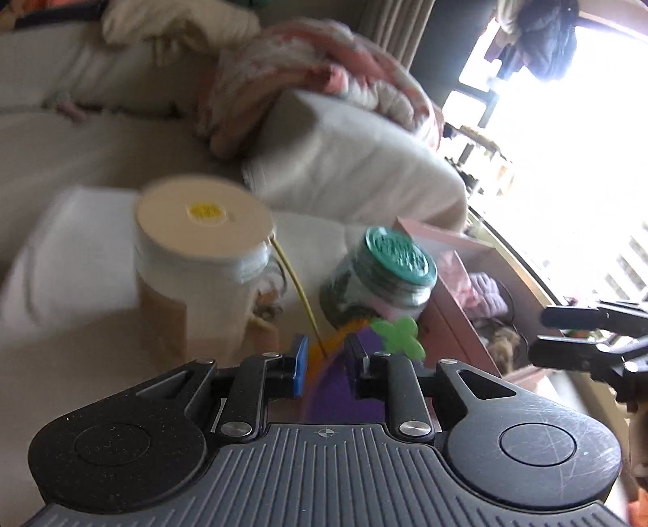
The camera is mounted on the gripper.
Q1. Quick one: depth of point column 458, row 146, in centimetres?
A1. about 239.9 centimetres

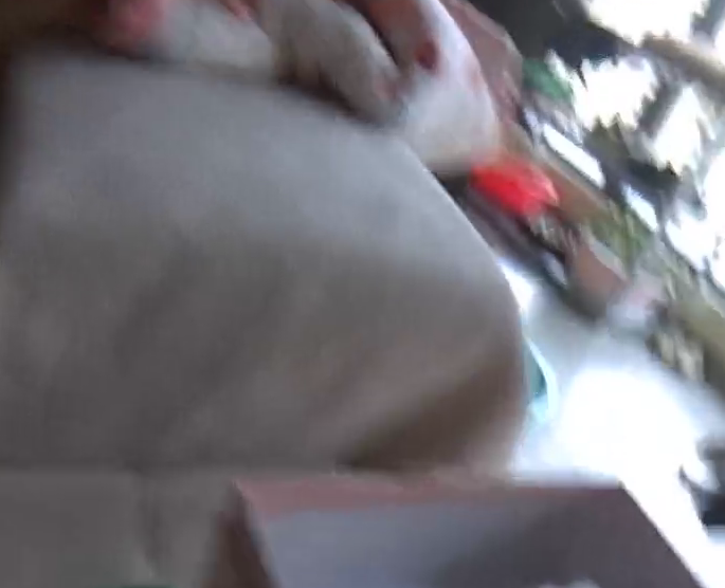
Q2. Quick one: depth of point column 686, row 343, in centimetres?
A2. about 220.8 centimetres

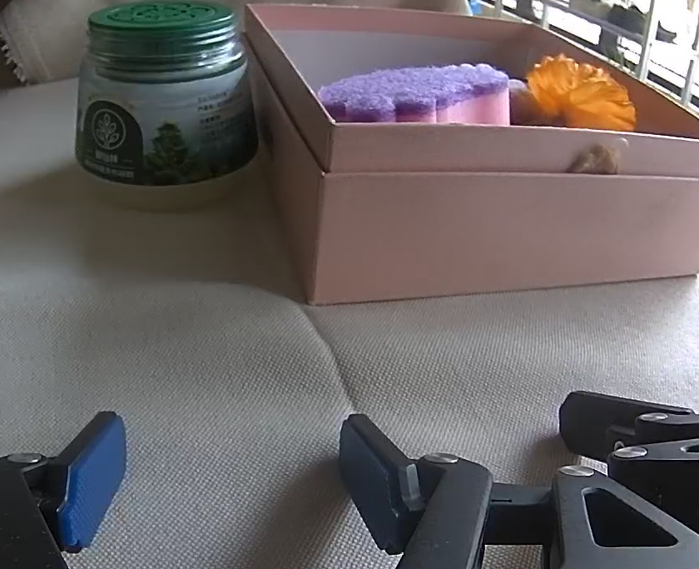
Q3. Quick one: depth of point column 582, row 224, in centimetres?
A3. about 23.4 centimetres

